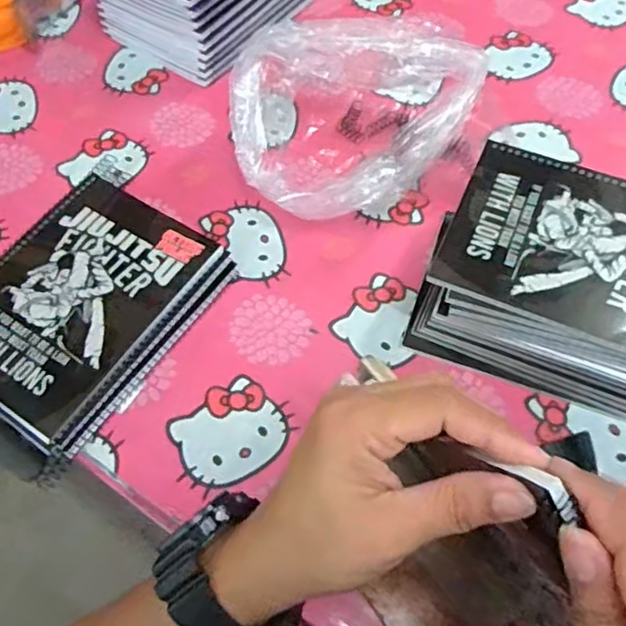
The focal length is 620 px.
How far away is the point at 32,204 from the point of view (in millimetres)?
573

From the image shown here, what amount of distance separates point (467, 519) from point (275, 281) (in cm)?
33.2

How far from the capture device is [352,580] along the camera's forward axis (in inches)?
9.25

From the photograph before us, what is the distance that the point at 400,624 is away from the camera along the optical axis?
400mm

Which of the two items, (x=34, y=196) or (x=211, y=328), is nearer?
(x=211, y=328)

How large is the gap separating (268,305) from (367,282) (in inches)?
3.42

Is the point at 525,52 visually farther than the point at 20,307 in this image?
Yes

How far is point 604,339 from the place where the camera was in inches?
16.71

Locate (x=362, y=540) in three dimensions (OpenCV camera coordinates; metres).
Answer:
(0.018, 0.083, 0.232)

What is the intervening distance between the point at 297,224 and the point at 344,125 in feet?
0.423

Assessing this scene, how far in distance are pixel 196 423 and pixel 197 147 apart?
0.950 ft

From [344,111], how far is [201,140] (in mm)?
150

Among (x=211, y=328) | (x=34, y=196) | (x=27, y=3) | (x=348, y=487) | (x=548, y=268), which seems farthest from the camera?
(x=27, y=3)

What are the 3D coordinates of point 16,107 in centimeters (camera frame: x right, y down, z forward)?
(-31.3, -21.7, 63.4)

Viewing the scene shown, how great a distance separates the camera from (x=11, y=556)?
4.140 ft

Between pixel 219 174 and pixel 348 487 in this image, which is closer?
pixel 348 487

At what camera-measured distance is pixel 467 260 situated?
446mm

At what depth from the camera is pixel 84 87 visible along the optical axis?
0.646m

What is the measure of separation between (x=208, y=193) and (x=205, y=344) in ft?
0.525

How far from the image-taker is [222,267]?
513 mm

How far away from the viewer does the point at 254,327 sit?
0.507m

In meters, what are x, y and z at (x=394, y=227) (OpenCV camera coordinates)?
(0.074, -0.078, 0.561)

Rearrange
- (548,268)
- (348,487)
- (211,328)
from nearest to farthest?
(348,487), (548,268), (211,328)
